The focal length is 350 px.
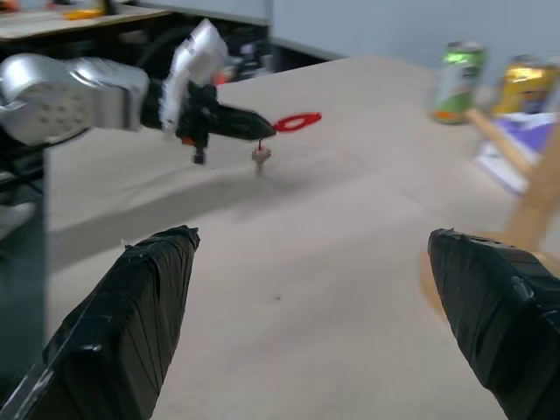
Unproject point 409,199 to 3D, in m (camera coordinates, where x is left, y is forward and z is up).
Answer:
(-0.155, 0.390, 0.013)

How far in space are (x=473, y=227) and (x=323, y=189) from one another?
165 mm

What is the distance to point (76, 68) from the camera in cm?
30.6

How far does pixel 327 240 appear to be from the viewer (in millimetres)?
345

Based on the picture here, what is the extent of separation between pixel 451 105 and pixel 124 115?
1.477 ft

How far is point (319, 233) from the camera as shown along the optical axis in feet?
1.161

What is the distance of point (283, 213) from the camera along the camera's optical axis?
0.381 m

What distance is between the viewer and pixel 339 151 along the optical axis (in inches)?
18.87

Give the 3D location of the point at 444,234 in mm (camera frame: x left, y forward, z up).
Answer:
(-47, 94, -7)

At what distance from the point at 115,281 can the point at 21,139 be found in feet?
1.018

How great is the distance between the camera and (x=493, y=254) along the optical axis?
74 mm

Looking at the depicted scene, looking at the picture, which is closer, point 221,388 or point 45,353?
point 45,353

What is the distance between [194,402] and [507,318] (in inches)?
8.71

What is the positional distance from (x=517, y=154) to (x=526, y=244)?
0.064 m

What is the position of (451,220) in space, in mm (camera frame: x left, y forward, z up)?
(-189, 361, -10)

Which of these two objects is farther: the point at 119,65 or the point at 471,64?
the point at 471,64

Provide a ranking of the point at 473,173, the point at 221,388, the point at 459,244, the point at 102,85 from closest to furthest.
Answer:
the point at 459,244, the point at 221,388, the point at 102,85, the point at 473,173

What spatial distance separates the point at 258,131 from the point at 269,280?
0.159m

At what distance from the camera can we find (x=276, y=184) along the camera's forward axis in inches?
16.75

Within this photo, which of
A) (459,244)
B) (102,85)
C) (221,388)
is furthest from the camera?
(102,85)

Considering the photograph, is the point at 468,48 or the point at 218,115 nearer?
the point at 218,115

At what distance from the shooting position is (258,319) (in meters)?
0.277

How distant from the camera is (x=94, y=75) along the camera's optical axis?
1.009 feet
